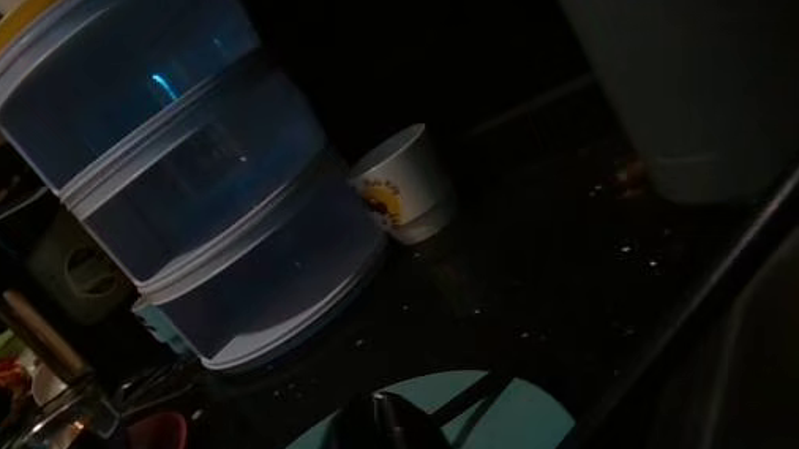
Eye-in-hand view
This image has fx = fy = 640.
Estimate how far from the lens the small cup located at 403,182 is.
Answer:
54 cm
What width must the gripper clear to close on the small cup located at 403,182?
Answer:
7 cm
